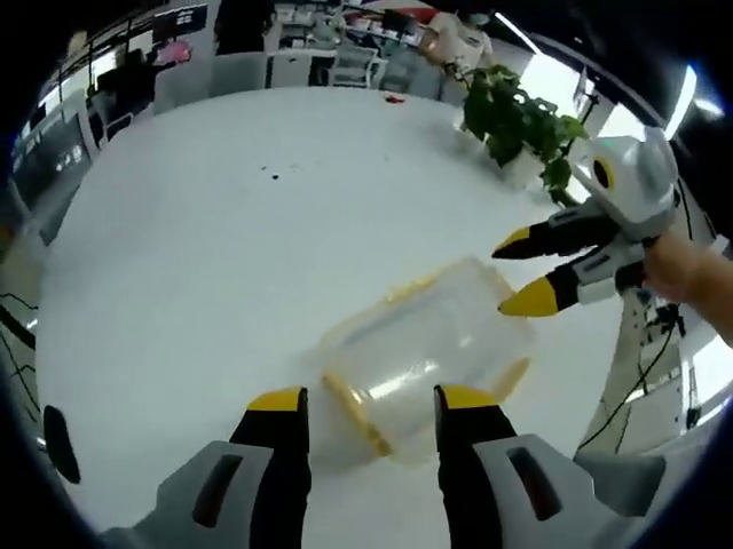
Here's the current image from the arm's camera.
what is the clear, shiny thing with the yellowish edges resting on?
it's resting on the white table.
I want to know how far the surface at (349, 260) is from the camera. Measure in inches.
10.8 inches
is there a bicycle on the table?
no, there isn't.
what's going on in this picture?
a wide, fisheye view from a gripper shows a white table with a clear, shiny item with yellowish edges on it, a second yellow-tipped gripper reaching in from the right, and a room with chairs and people behind.
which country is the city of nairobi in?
nairobi is in kenya.
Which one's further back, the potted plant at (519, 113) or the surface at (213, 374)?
the potted plant at (519, 113)
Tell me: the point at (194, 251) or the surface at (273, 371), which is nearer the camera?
the surface at (273, 371)
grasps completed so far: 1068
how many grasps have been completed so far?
1068 grasps
